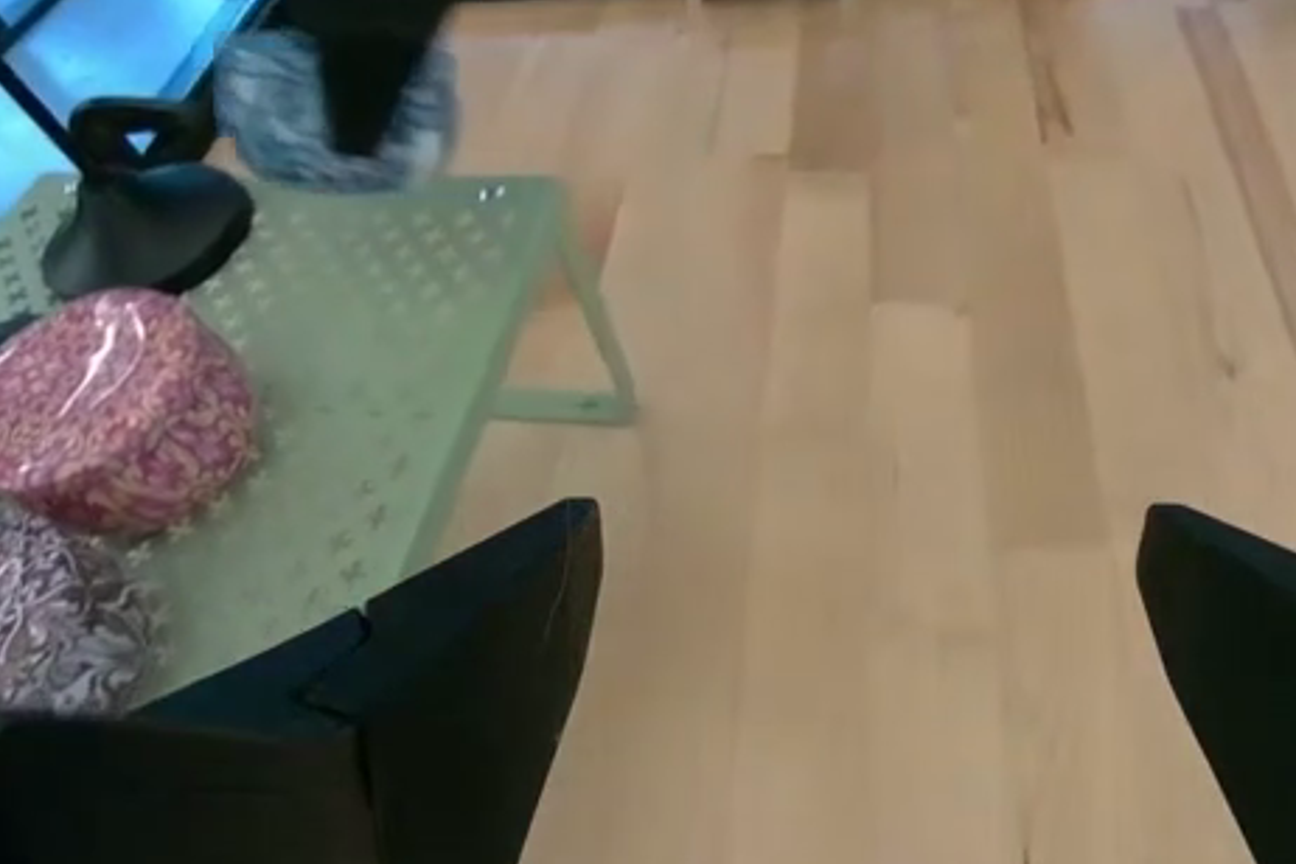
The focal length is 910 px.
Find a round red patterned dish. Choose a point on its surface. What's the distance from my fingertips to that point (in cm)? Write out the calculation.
Where the fingertips would meet: pixel (866, 540), depth ≈ 11.0 cm
Round red patterned dish: pixel (105, 416), depth ≈ 21.9 cm
Forward = object depth − fingertip depth = 21.9 − 11.0 = 10.9 cm
Right of the fingertips ≈ -17.5 cm
Down from the fingertips ≈ -1.1 cm
Total distance = √(forward² + right² + down²) = √(10.9² + (-17.5)² + (-1.1)²) = 20.6 cm
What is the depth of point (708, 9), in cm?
62.7
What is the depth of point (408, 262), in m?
0.300
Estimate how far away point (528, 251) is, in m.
0.299
